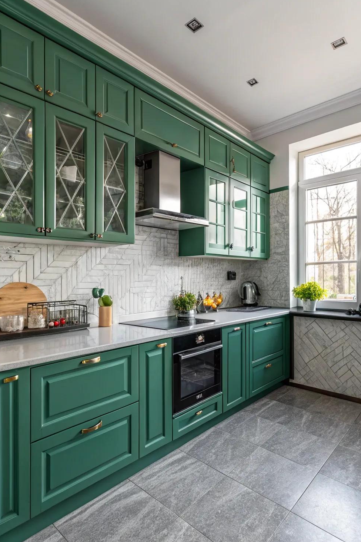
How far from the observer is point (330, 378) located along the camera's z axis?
3.37 m

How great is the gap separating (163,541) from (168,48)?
323cm

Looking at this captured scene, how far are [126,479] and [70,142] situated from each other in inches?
82.3

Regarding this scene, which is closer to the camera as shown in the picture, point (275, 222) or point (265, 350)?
point (265, 350)

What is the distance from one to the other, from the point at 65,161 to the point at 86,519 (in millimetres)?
1980

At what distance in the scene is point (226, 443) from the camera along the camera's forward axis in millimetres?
2411

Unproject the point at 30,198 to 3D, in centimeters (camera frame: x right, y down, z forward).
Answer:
(-84, -41, 184)

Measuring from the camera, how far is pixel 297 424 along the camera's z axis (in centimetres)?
271

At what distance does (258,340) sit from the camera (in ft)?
10.3

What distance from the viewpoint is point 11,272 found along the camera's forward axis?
205 cm

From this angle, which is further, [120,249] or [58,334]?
[120,249]

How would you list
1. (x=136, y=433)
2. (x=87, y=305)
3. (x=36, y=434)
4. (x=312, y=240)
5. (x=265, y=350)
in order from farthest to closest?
(x=312, y=240), (x=265, y=350), (x=87, y=305), (x=136, y=433), (x=36, y=434)

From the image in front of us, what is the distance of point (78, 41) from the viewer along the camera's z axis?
6.57 feet

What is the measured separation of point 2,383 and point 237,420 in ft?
6.63

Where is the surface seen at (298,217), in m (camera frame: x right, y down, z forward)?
(1.46, -0.66, 4.08)

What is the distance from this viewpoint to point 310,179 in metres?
3.96

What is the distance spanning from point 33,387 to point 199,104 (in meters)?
3.10

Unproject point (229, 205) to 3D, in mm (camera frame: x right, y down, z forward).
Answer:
(507, -673, 3408)

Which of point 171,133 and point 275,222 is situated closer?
point 171,133

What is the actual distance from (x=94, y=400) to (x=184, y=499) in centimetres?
75

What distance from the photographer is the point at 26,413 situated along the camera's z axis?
1491 mm

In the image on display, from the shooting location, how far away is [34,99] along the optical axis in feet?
6.06

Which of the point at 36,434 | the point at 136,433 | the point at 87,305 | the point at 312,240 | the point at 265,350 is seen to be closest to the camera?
the point at 36,434
